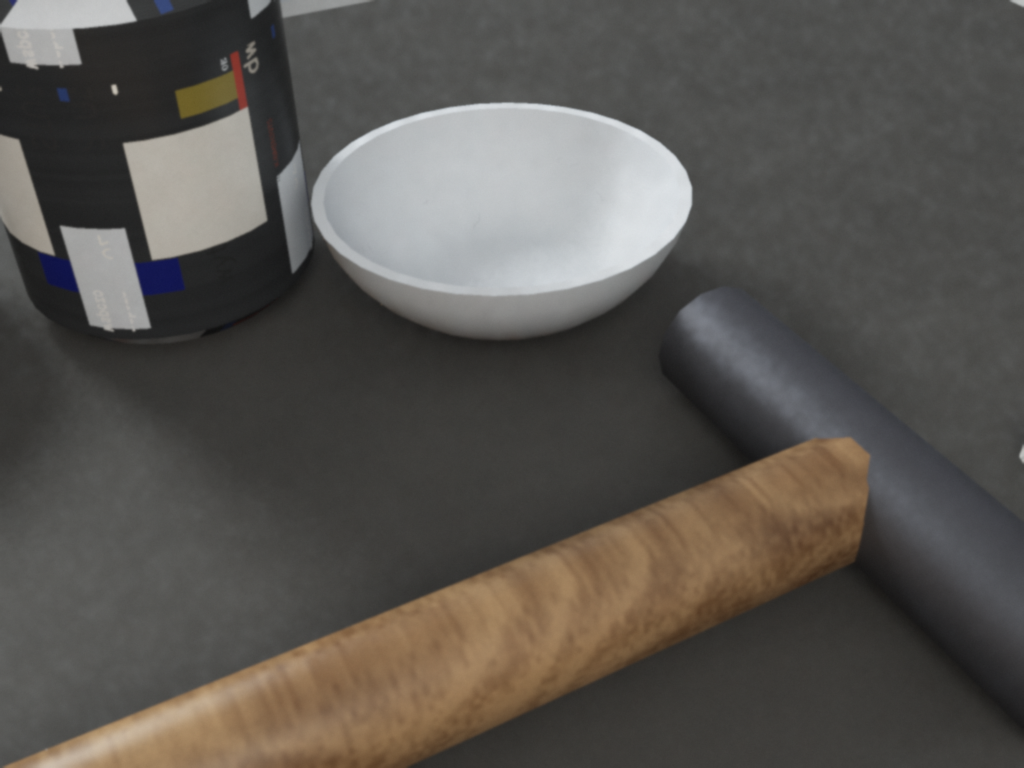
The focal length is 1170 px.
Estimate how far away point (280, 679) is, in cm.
18.3
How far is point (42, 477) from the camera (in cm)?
25.6
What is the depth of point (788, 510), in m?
0.21
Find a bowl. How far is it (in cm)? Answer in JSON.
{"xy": [502, 216], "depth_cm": 32.7}
